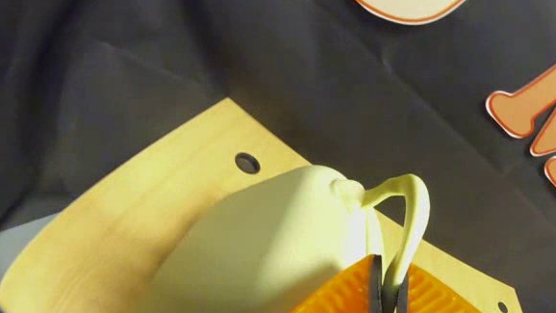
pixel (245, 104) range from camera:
73.8 centimetres
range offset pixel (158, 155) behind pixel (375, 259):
43.7 centimetres
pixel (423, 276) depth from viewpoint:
10.9 centimetres
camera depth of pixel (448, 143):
54.8 centimetres
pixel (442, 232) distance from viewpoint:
71.7 centimetres
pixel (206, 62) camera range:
69.9 centimetres
